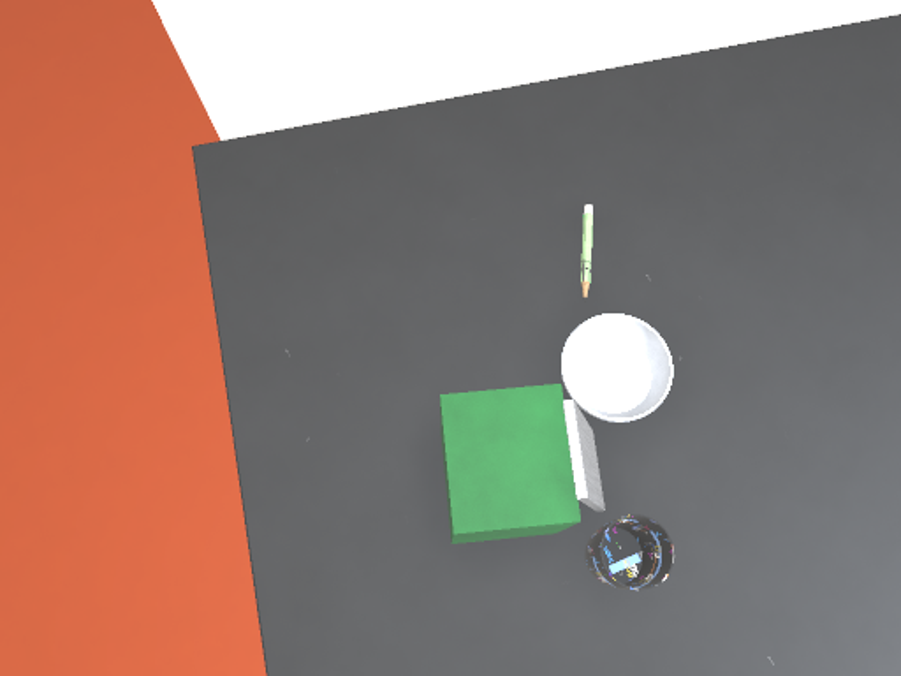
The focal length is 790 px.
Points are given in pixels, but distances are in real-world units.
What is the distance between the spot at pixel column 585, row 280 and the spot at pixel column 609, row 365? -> 7.8 cm
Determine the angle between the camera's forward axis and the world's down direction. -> 18°
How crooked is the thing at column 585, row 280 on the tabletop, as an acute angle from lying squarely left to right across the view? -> 85°
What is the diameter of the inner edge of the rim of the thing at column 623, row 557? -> 5.0 cm
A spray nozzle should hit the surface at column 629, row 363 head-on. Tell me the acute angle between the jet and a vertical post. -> 0°
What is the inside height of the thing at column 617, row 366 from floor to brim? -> 2.3 cm
